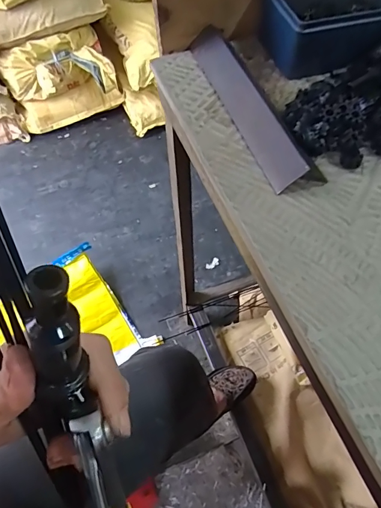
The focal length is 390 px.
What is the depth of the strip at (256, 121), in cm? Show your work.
Edge pixels: (198, 37), (294, 182)
Actual size: about 17.7 cm
Apparent size = sqrt((294 - 198)^2 + (182 - 37)^2) = 174 px
Depth = focal length * actual size / apparent size = 390 * 17.7 / 174 = 39.7 cm
